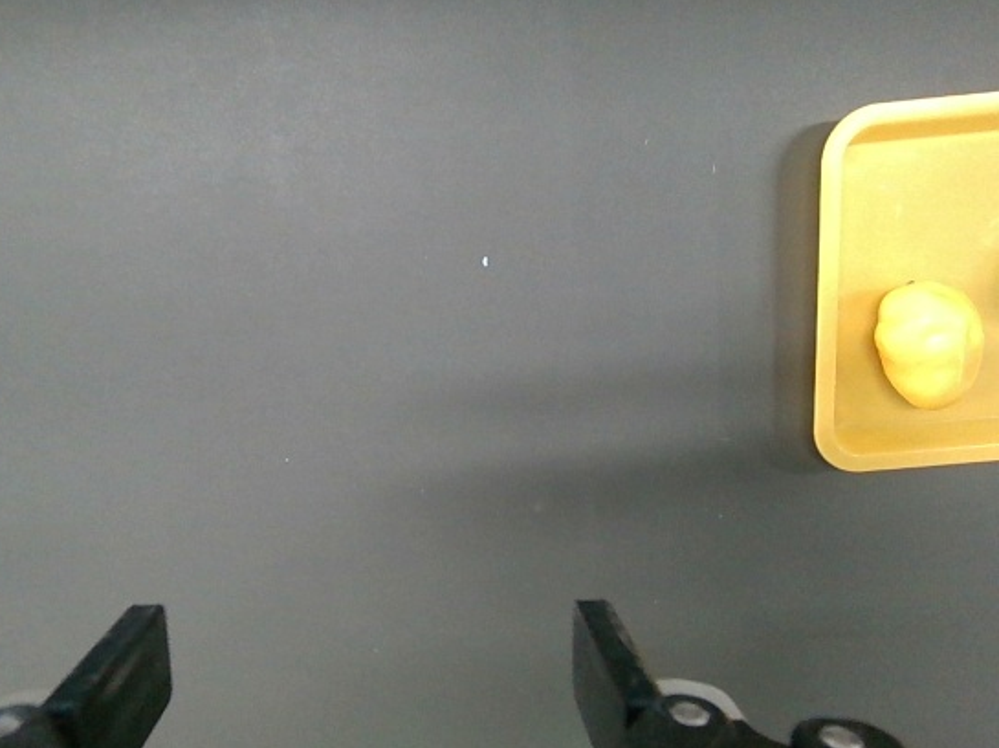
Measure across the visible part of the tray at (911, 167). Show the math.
Physical size ~ 26.6 cm
Edges: (906, 101), (906, 466)
Size in pixels = 466 - 101 = 365 px
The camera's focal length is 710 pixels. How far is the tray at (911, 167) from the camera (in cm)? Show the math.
Distance from the camera = focal length * physical size / size in pixels = 710 * 26.6 / 365 = 51.7 cm
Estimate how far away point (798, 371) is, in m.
0.549
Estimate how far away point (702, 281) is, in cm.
53.5
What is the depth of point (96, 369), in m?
0.555
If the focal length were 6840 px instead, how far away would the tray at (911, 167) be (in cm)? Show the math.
Distance from the camera = focal length * physical size / size in pixels = 6840 * 26.6 / 365 = 498.5 cm
